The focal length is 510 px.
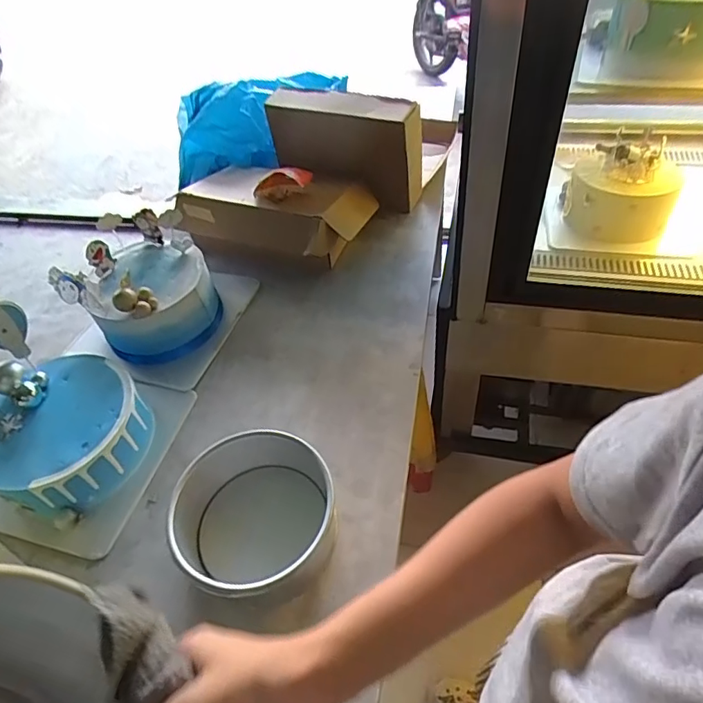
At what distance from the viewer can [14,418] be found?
699 mm

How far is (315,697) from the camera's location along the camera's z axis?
28.3 cm

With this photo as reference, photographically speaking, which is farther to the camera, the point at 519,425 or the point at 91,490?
the point at 519,425

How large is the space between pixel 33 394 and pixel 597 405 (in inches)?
50.54

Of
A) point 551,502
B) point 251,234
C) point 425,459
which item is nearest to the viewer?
point 551,502

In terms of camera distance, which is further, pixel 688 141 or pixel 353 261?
pixel 688 141

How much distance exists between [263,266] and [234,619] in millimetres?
579

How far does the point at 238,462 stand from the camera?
2.148ft

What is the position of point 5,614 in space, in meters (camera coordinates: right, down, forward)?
(-0.195, 0.148, 0.290)

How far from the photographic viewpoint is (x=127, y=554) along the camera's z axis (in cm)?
65.8

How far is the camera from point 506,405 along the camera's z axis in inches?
54.85

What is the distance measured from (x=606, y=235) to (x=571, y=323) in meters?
0.24

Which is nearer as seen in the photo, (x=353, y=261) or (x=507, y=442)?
(x=353, y=261)

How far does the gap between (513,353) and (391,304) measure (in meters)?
0.30

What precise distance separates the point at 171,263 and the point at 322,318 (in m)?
0.27

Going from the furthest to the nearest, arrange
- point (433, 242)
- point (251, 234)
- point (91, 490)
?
point (433, 242) → point (251, 234) → point (91, 490)

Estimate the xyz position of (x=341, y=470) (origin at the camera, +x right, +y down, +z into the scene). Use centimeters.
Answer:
(-1.4, 16.0, 69.3)

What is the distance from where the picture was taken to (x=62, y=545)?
0.66m

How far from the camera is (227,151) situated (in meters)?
1.08

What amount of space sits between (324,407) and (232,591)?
0.957 feet

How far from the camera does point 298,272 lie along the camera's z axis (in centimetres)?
93.4

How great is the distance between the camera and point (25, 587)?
0.29m

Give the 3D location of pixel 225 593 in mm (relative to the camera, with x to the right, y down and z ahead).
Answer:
(-131, 253, 536)
